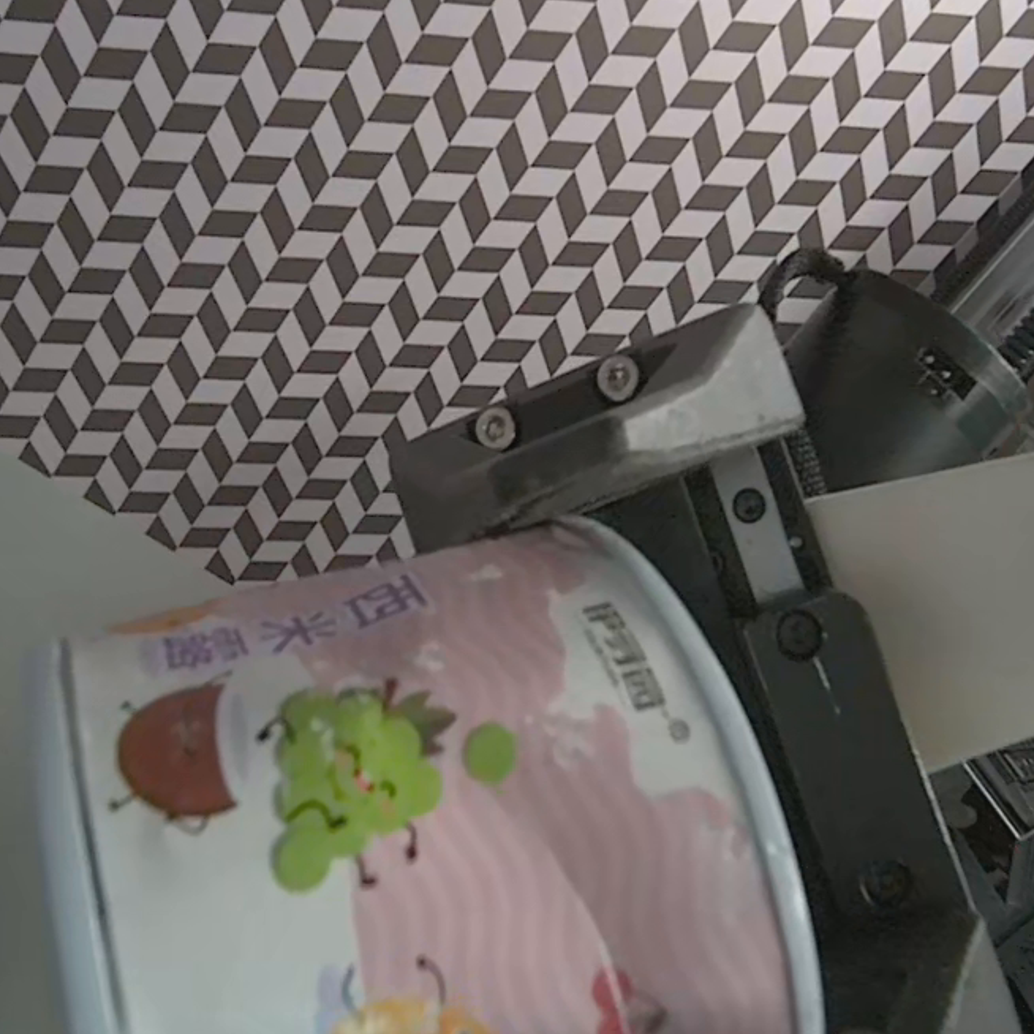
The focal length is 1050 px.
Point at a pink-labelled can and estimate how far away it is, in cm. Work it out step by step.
Position in the image: (433, 901)
Opposite edges: (68, 1013), (799, 870)
Size in the image = sqrt((799 - 68)^2 + (1013 - 870)^2) = 745 px
Actual size: about 6.3 cm
Depth = focal length * actual size / size in the image = 1050 * 6.3 / 745 = 8.9 cm
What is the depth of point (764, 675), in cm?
17.4
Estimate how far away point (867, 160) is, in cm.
69.5
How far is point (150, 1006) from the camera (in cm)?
8.0
